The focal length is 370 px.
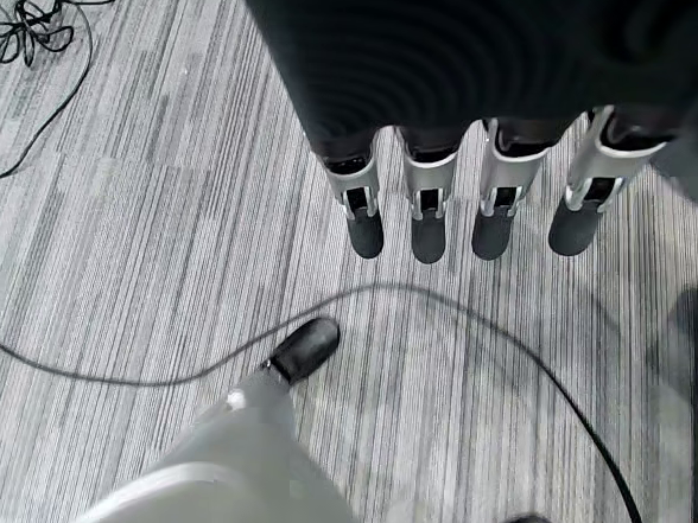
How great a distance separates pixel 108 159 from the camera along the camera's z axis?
70.6 cm

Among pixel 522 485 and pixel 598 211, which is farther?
pixel 522 485

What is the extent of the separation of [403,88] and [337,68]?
12mm

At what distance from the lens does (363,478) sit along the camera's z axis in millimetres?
559

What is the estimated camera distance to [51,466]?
23.64 inches

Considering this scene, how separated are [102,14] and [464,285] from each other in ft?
2.90

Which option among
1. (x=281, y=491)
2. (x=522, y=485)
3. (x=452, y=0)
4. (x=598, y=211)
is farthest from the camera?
(x=522, y=485)

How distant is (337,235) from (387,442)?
1.156 feet

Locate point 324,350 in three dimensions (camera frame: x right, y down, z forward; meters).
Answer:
(-0.038, 0.143, 0.589)

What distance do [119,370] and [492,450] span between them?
616mm

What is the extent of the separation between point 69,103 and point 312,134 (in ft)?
2.88

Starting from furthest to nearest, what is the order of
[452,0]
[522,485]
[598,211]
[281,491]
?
[522,485] > [281,491] > [598,211] > [452,0]

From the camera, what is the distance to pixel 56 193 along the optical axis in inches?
27.24

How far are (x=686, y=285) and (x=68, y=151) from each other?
42.52 inches

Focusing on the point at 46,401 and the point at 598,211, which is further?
the point at 46,401

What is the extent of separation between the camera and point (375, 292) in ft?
2.04

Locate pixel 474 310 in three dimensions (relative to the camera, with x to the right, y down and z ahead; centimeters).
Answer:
(20.7, 8.1, 60.6)

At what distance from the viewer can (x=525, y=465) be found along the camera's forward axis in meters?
0.54

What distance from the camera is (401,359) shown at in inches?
23.49

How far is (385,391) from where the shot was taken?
586 mm

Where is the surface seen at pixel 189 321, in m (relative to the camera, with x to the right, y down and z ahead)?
(-0.274, 0.105, 0.641)

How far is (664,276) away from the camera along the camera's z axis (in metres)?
0.57

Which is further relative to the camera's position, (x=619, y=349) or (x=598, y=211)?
(x=619, y=349)
